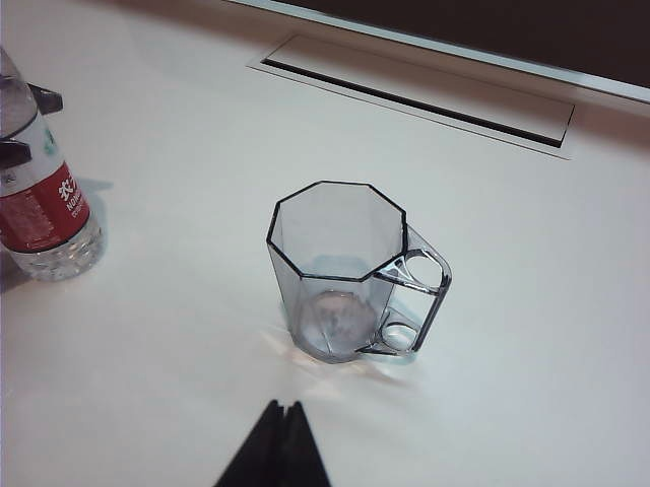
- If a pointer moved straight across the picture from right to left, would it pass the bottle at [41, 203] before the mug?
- No.
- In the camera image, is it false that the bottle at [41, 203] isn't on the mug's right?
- No.
